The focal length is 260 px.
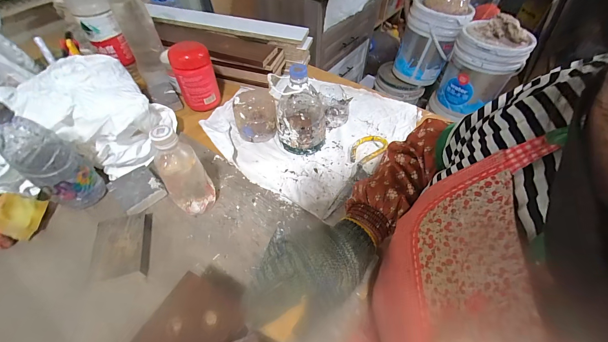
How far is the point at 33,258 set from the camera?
0.395 m

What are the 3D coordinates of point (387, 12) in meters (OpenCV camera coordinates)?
(0.567, -1.086, 1.796)

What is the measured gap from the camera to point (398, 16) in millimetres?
1932

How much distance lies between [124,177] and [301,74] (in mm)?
362

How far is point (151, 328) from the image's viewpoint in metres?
0.286

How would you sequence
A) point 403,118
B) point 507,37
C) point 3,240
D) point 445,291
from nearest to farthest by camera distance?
point 445,291, point 3,240, point 403,118, point 507,37

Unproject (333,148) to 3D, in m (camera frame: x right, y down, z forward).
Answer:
(0.063, -0.048, 0.564)

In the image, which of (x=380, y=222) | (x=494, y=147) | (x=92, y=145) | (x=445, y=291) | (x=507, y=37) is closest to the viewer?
(x=445, y=291)

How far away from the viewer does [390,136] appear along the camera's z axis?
0.584 metres

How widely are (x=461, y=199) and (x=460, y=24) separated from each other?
4.185 ft

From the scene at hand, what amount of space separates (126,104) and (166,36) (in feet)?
1.106

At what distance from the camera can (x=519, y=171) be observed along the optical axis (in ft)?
0.686

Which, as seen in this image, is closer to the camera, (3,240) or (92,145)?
(3,240)

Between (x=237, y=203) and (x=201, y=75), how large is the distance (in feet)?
0.976

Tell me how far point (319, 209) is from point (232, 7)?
119.9cm

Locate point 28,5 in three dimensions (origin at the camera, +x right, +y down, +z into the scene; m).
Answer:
(-0.867, -0.521, 0.834)

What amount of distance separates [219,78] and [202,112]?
0.119m

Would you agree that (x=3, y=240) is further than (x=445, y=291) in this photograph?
Yes

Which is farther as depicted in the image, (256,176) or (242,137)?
(242,137)

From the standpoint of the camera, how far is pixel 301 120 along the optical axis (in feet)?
1.601

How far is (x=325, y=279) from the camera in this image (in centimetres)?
25.9

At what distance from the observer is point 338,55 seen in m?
1.422

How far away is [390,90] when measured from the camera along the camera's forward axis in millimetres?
1480
